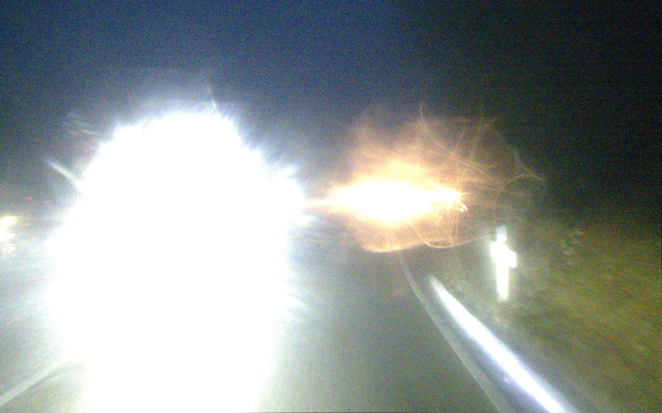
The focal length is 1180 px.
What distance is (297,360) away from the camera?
34.4ft

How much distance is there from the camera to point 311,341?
39.2ft

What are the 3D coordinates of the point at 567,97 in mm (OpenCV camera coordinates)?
(4675, -2051, 23190)

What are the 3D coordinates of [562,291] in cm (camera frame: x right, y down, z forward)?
(277, 105, 1399)

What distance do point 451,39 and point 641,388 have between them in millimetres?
34555

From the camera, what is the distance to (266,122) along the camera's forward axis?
70911 millimetres

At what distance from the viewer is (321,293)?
1719cm

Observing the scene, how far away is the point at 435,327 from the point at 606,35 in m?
7.84

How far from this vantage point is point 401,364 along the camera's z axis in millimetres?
10415

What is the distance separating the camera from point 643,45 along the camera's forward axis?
58.6ft

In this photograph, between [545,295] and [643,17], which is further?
[643,17]

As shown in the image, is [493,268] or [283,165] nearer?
[493,268]

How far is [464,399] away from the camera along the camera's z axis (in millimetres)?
8943

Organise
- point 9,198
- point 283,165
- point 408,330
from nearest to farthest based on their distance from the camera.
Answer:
1. point 408,330
2. point 9,198
3. point 283,165

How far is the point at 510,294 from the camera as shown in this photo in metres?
13.8

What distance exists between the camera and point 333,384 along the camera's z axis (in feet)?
30.5

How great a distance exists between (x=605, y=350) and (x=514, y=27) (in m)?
16.3

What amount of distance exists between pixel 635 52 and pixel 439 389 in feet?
41.3

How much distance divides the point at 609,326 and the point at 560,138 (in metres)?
14.3

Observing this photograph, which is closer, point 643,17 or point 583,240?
point 583,240

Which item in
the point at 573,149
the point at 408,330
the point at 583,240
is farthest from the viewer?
the point at 573,149

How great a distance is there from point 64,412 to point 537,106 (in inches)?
764

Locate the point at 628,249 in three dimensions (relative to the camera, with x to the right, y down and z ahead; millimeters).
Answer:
(3664, 568, 14447)
